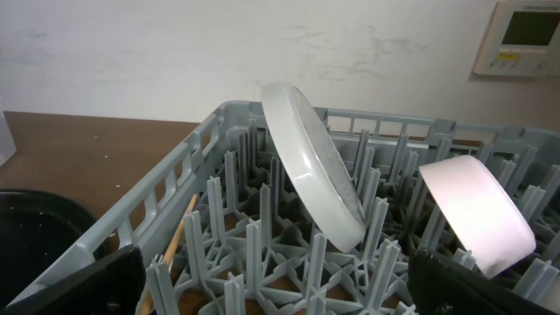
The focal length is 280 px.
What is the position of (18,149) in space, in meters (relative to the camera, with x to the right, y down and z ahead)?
(-0.469, -0.015, 0.509)

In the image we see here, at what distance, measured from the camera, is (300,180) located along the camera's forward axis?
20.8cm

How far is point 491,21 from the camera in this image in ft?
1.647

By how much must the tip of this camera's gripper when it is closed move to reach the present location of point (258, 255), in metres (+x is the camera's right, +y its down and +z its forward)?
(-0.016, 0.049, 0.146)

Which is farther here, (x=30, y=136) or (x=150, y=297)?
(x=30, y=136)

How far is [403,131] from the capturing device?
0.447 meters

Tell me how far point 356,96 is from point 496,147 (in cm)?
25.7

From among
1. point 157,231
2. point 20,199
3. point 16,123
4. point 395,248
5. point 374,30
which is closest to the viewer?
point 395,248

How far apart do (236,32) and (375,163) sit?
35.3 centimetres

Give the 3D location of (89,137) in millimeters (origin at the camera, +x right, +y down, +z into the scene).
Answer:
(-374, -39, 560)

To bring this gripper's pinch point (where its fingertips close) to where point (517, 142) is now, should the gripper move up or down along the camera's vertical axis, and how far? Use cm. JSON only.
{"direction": "up", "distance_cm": 5.7}

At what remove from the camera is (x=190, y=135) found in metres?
0.343

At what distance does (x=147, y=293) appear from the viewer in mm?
228

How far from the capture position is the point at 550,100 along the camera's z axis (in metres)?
0.563

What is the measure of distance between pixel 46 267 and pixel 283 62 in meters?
0.478

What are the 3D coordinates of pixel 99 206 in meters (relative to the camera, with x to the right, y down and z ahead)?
(-0.241, 0.066, 0.381)

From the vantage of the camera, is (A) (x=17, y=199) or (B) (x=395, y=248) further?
(A) (x=17, y=199)

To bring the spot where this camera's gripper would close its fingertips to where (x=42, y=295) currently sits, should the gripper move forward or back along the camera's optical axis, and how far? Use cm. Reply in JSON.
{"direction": "back", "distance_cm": 3.5}

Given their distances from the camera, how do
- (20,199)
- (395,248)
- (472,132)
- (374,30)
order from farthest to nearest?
(374,30)
(472,132)
(20,199)
(395,248)

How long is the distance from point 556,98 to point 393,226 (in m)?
0.510

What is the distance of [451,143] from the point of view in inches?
17.27

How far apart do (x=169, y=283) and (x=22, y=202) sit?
30.3 centimetres

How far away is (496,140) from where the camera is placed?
0.430 metres

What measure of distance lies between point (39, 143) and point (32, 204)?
9.46 inches

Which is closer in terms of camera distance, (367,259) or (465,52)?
(367,259)

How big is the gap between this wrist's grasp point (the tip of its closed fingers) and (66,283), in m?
0.057

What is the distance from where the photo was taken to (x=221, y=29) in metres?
0.540
